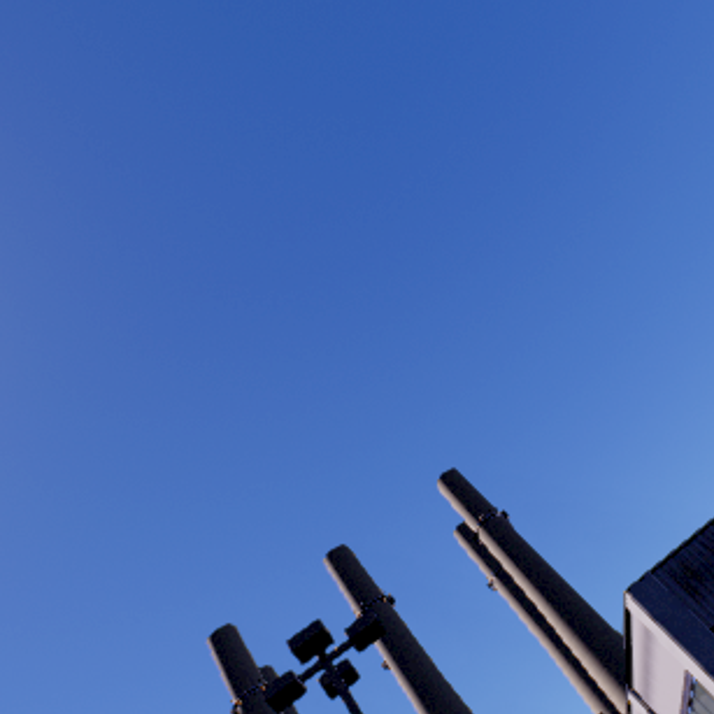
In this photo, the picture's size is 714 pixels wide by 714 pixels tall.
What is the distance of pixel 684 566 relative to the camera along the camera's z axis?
21.1 metres

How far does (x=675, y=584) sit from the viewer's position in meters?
20.8

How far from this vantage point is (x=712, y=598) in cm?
2020

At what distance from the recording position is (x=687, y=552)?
70.1 ft

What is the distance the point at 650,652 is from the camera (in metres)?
22.5
